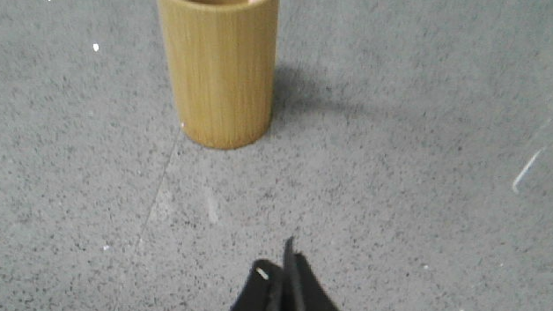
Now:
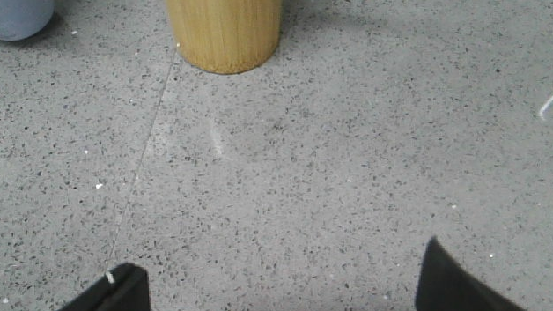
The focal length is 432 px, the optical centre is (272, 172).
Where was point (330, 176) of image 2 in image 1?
[315, 239]
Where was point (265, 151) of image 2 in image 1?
[257, 216]
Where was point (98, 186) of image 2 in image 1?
[105, 247]
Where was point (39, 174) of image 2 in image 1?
[52, 236]
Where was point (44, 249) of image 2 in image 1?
[52, 306]
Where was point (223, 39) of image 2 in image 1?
[222, 120]
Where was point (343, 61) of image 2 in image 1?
[326, 139]
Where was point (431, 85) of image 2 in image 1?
[402, 160]
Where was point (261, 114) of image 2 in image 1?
[253, 184]
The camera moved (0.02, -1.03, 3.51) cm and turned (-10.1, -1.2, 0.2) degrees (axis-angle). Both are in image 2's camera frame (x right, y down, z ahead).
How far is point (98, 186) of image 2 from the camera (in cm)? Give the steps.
Same point in image 1: (105, 247)
Lens distortion: small
With the camera's turn undone = (105, 247) rotated by (10.1, 1.2, -0.2) degrees = (118, 170)
Parallax in x = 118 - 98 = 20 px
Pixels from centre = 118 - 272 = -154 px
Depth = (focal length * move right - pixels from centre * move ahead) / parallax = (432 * 0.02 - (-154) * 3.51) / 20 = (8.64 - (-540.54)) / 20 = 549.18 / 20 = 27.5 cm
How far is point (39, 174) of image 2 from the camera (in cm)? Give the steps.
Same point in image 1: (52, 236)
Lens distortion: small
With the camera's turn undone = (52, 236) rotated by (10.1, 1.2, -0.2) degrees = (66, 160)
Parallax in x = 66 - 39 = 27 px
Pixels from centre = 66 - 272 = -206 px
Depth = (focal length * move right - pixels from centre * move ahead) / parallax = (432 * 0.02 - (-206) * 3.51) / 27 = (8.64 - (-723.06)) / 27 = 731.7 / 27 = 27.1 cm
